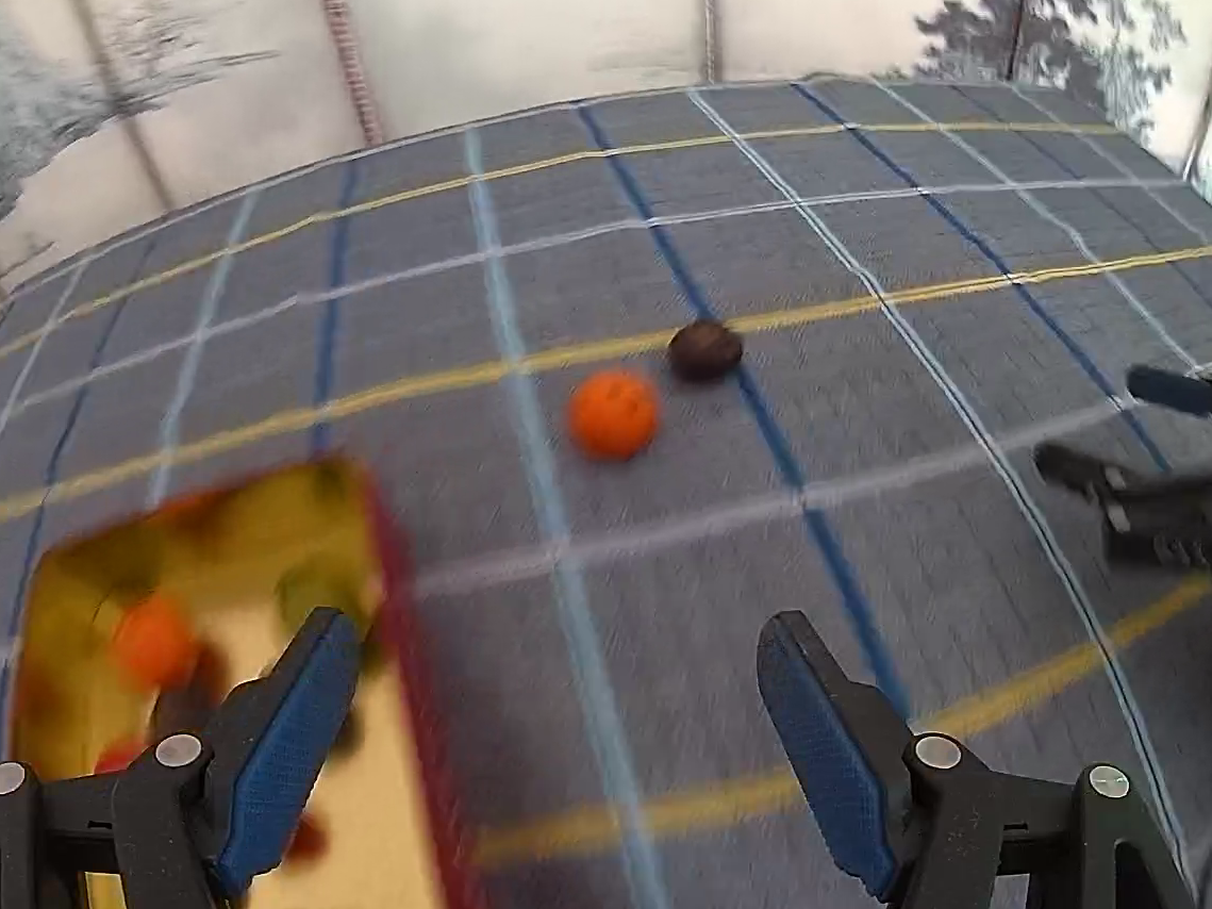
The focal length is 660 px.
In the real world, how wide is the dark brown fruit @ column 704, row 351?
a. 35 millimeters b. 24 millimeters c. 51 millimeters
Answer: a. 35 millimeters
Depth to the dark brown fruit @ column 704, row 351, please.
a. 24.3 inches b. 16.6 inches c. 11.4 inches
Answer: c. 11.4 inches
